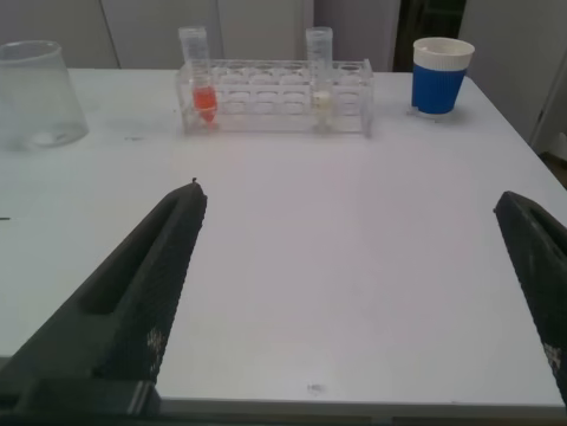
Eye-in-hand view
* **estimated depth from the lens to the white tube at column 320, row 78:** 45.7 centimetres
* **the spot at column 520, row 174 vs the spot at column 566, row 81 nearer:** the spot at column 520, row 174
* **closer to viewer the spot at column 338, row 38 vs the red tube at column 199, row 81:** the red tube at column 199, row 81
